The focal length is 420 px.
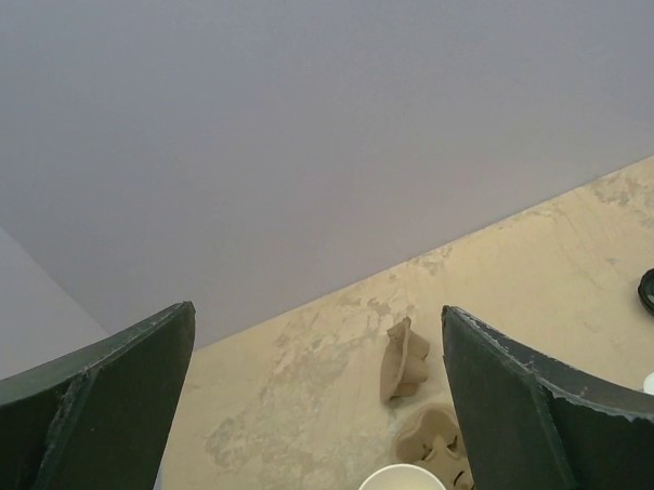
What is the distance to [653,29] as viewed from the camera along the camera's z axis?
63.7 cm

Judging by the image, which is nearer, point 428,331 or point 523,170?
point 428,331

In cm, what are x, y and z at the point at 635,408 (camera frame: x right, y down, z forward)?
(4.7, 2.5, 6.3)

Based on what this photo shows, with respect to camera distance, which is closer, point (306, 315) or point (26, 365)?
point (26, 365)

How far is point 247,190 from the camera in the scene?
0.627 meters

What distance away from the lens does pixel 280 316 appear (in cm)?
78.0

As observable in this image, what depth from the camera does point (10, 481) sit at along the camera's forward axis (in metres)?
0.066

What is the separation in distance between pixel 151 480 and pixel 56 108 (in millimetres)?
528

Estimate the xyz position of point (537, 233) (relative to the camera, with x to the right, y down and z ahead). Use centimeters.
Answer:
(37.8, -2.1, 74.3)

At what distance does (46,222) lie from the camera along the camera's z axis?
0.579 m

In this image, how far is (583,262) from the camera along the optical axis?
671 mm

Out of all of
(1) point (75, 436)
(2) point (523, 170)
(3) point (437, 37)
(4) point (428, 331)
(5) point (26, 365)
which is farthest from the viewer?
(2) point (523, 170)

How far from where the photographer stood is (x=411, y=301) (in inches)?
28.24

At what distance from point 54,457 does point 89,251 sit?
621mm

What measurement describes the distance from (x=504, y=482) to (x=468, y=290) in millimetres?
639

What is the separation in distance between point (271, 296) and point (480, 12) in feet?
1.794

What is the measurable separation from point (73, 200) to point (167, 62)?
0.229 m

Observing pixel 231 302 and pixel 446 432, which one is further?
pixel 231 302

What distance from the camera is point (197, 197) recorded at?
2.011ft

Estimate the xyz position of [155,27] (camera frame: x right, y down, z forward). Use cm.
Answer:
(-19.5, -24.8, 48.0)

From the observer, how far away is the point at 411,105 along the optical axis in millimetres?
612

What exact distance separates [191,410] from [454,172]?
1.919 feet

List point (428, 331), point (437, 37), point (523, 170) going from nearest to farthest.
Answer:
point (437, 37)
point (428, 331)
point (523, 170)
